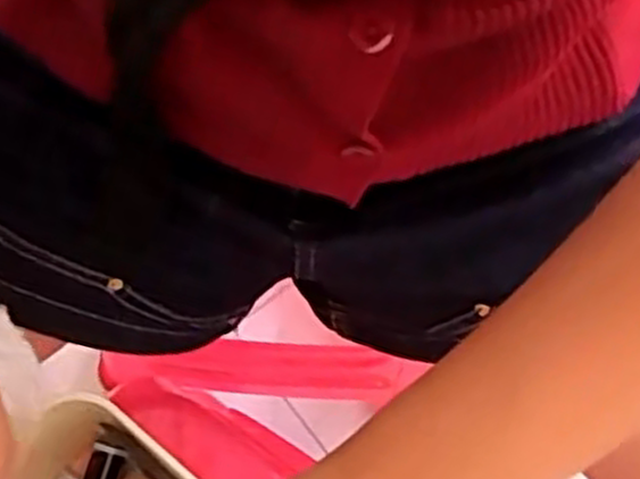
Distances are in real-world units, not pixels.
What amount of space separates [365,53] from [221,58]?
0.05m

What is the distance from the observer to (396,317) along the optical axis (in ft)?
1.50

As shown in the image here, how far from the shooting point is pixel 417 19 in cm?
29.7

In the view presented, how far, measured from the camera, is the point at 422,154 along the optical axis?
36.1cm

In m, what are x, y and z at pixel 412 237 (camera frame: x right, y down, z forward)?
(0.040, 0.000, 0.382)

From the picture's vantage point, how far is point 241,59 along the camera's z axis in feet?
0.98

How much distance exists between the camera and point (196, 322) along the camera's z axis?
465 mm

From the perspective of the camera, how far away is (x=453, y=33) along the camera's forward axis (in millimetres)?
299

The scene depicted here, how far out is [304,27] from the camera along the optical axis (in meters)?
0.29

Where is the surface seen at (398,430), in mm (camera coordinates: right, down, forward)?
(25, 61, 270)

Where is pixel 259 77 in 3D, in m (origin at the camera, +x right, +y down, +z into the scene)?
(-0.022, -0.056, 0.303)

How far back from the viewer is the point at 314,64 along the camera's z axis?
0.30 meters

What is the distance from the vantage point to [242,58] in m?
0.30
